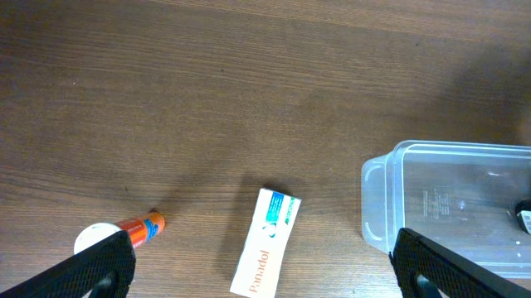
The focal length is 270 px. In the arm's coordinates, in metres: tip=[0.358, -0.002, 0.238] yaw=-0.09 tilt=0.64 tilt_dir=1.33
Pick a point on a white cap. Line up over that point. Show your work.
White cap: pixel (100, 230)
Spot straight below the gripper: (242, 209)
Offset right in the picture: about -0.106 m
Offset up in the picture: about -0.010 m
Picture right, in the arm's axes = (cos(yaw), sin(yaw)) = (cos(-0.09), sin(-0.09)) = (0.996, -0.090)
Picture up, in the arm's axes = (-sin(yaw), cos(yaw)) = (0.090, 0.996)
Move = offset right * picture right + offset up * picture up = -0.106 * (0.996, -0.090) + (-0.010) * (0.090, 0.996) = (-0.106, 0.000) m
New position = tip + move = (0.358, -0.002) + (-0.106, 0.000) = (0.252, -0.002) m
Length of the move = sqrt((-0.106)^2 + 0.000^2) = 0.106 m
Lined up before moving (within 0.02 m)? 0.106 >= 0.02, so no
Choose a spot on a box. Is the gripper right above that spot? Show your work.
Box: pixel (255, 281)
Spot straight below the gripper: (242, 209)
Offset right in the picture: about 0.015 m
Offset up in the picture: about -0.077 m
Picture right, in the arm's axes = (cos(yaw), sin(yaw)) = (cos(-0.09), sin(-0.09)) = (0.996, -0.090)
Picture up, in the arm's axes = (-sin(yaw), cos(yaw)) = (0.090, 0.996)
Move = offset right * picture right + offset up * picture up = 0.015 * (0.996, -0.090) + (-0.077) * (0.090, 0.996) = (0.008, -0.078) m
New position = tip + move = (0.358, -0.002) + (0.008, -0.078) = (0.366, -0.080) m
Length of the move = sqrt(0.008^2 + (-0.078)^2) = 0.078 m
Lined up (within 0.02 m)? 0.078 >= 0.02, so no
